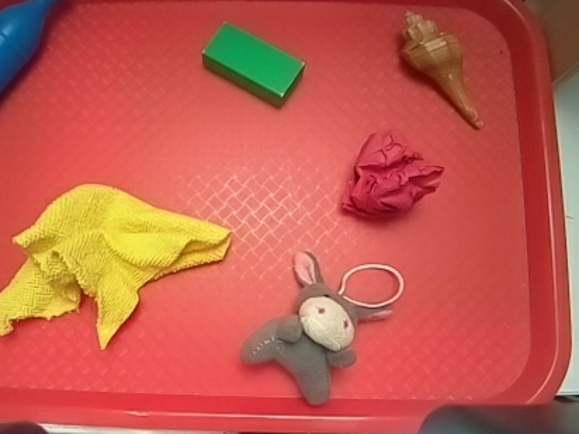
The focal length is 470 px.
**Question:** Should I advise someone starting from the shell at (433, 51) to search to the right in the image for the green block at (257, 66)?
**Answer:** no

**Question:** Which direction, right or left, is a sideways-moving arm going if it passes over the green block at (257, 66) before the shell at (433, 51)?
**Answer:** right

